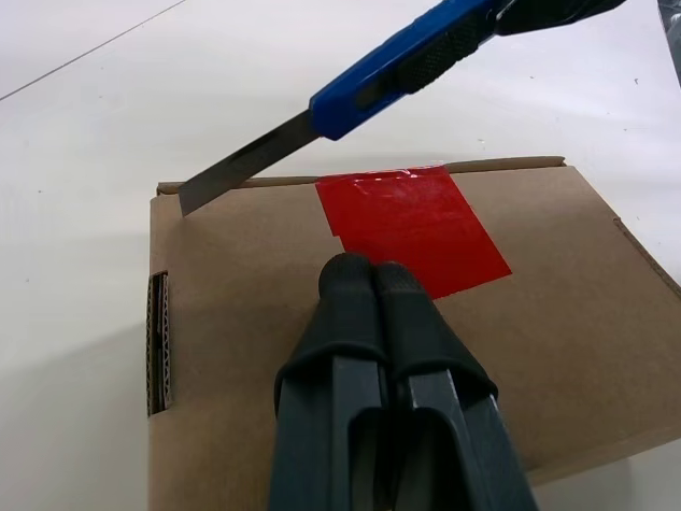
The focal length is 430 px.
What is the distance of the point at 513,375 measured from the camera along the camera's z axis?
0.098m

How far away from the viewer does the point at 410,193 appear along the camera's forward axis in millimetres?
138

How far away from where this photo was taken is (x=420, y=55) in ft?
0.318

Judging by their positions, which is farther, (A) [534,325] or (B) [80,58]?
(B) [80,58]

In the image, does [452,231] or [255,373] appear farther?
[452,231]

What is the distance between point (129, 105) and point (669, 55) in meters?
0.403

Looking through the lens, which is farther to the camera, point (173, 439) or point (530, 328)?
point (530, 328)

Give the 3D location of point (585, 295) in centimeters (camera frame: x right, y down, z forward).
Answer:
(6.9, 1.1, 11.8)

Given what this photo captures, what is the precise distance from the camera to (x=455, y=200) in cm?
13.9

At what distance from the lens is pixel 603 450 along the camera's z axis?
0.297 feet

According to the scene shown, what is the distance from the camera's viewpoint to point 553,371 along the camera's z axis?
0.100m

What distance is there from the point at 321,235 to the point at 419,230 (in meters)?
0.030

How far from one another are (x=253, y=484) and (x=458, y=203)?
0.333 ft

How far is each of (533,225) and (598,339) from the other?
1.64 inches

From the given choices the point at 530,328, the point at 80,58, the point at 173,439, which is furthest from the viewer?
the point at 80,58

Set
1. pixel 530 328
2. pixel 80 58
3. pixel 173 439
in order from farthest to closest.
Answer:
pixel 80 58
pixel 530 328
pixel 173 439

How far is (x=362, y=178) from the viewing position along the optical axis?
0.463 feet

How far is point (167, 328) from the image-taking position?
9.7cm

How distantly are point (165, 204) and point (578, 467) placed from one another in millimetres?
123

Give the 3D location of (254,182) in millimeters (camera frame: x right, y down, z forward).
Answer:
(-27, -23, 132)

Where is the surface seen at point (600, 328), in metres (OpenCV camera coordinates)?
(0.069, 0.019, 0.111)

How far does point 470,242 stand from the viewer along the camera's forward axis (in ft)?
0.419

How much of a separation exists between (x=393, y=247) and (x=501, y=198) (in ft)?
0.155
